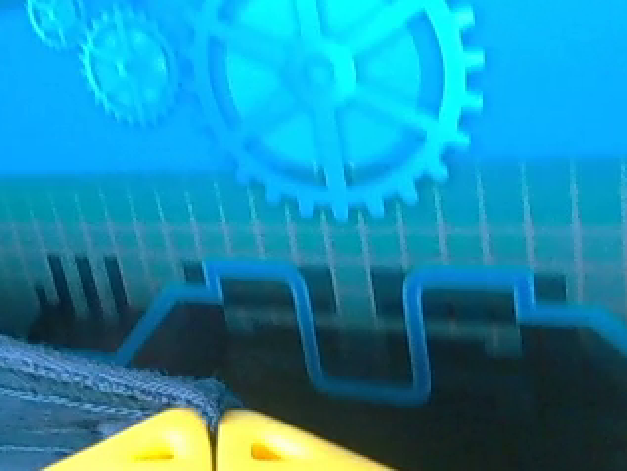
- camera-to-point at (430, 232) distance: 73 cm
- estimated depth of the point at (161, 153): 80 cm
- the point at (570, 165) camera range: 66 cm
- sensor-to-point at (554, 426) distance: 78 cm
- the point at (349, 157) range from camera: 73 cm
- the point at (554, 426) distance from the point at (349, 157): 32 cm
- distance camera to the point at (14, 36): 80 cm
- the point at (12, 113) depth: 85 cm
